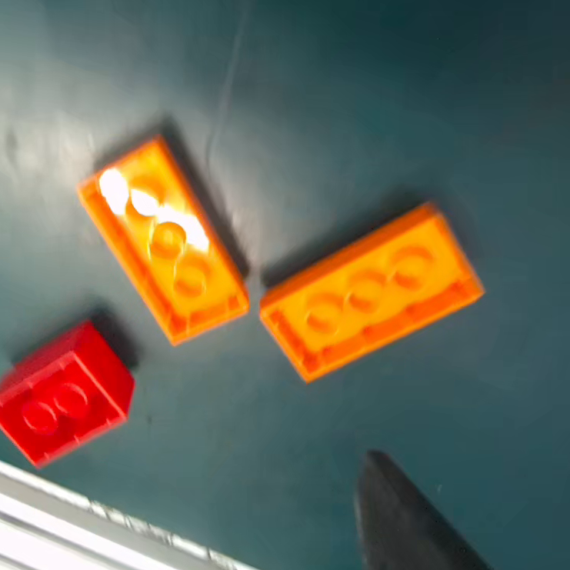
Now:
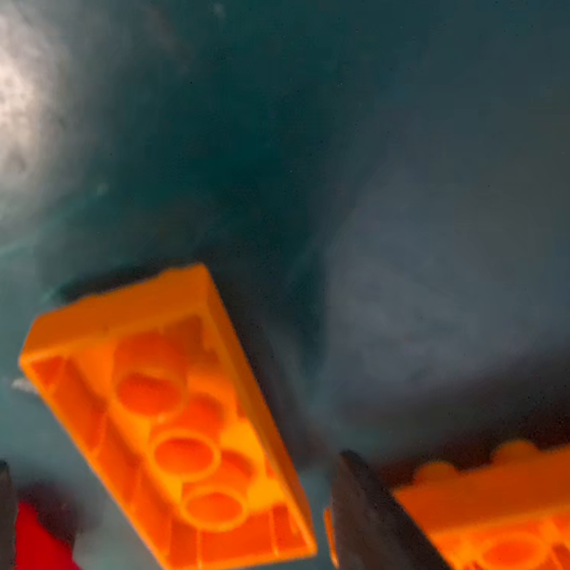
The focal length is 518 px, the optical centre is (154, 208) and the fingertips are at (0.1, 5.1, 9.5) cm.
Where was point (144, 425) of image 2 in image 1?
[144, 232]
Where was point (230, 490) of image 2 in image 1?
[196, 271]
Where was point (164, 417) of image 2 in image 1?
[151, 226]
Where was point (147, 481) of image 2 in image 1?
[151, 279]
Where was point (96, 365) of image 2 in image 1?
[116, 203]
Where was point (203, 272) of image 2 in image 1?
[161, 141]
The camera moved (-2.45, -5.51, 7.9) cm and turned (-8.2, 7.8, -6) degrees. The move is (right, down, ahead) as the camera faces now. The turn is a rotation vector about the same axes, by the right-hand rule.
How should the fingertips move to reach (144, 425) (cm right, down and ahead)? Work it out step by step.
In image 1: (144, 232)
Lens distortion: small
Without the rotation = (144, 232) rotated by (8.2, -7.8, 6) degrees = (74, 153)
Parallax in y = 153 - 425 = -272 px
Pixels from centre = 153 - 208 = -55 px
Depth = (focal length × move down - pixels from centre × move ahead) / parallax = (518 × (-5.51) - (-55) × 7.9) / (-272) = (-2854.18 - (-434.5)) / (-272) = -2419.68 / (-272) = 8.9 cm
Right of the camera ≈ -0.2 cm
Down from the camera ≈ 3.5 cm
Offset = (right, down, depth) - fingertips = (-0.2, 3.5, 8.9) - (0.1, 5.1, 9.5) = (-0.3, -1.6, -0.6) cm
Would closing now pinch that exact spot? maybe
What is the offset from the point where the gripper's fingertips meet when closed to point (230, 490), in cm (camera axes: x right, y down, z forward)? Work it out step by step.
In image 1: (196, 271)
Lens distortion: small
Without the rotation = (196, 271) rotated by (8.2, -7.8, 6) degrees = (122, 197)
Parallax in y = 197 - 490 = -293 px
Pixels from centre = 197 - 208 = -11 px
Depth = (focal length × move down - pixels from centre × move ahead) / parallax = (518 × (-5.51) - (-11) × 7.9) / (-293) = (-2854.18 - (-86.9)) / (-293) = -2767.28 / (-293) = 9.4 cm
Right of the camera ≈ 1.4 cm
Down from the camera ≈ 4.8 cm
Offset = (right, down, depth) - fingertips = (1.4, 4.8, 9.4) - (0.1, 5.1, 9.5) = (1.3, -0.3, -0.1) cm
Would closing now pinch that exact spot? yes
